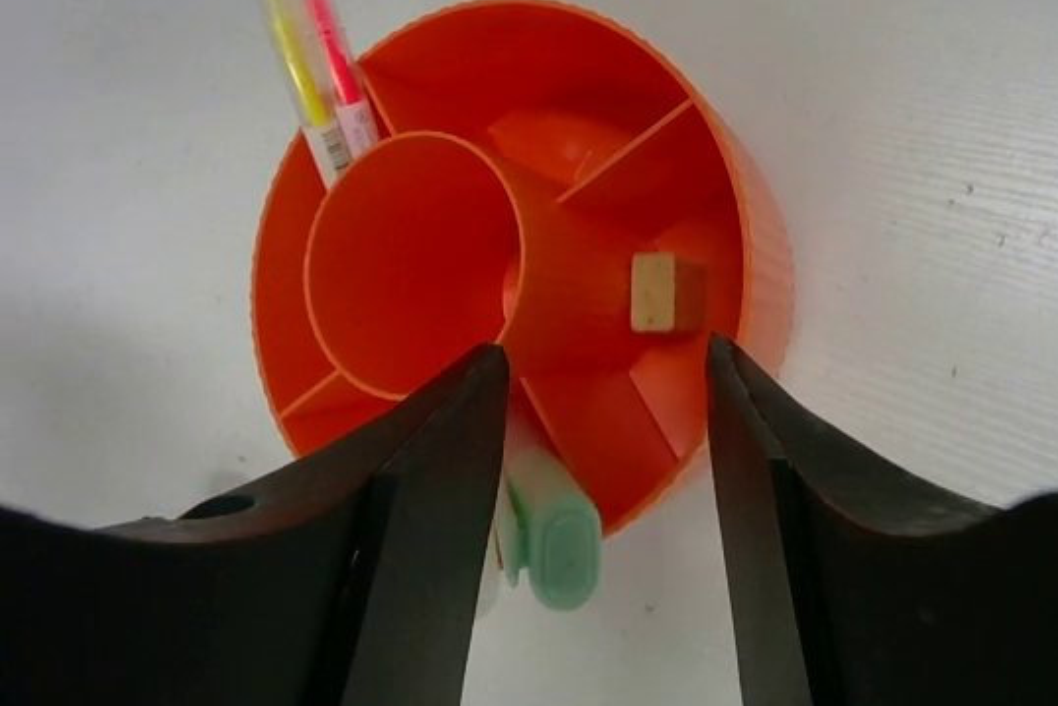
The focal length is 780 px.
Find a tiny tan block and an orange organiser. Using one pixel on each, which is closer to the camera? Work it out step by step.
Tiny tan block: pixel (665, 286), depth ≈ 21.6 cm
Orange organiser: pixel (553, 203), depth ≈ 18.5 cm
Comparison: 18.5 < 21.6
Closer to the camera: orange organiser
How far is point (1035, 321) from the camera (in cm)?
23.6
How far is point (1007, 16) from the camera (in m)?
0.249
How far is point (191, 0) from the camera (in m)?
0.390
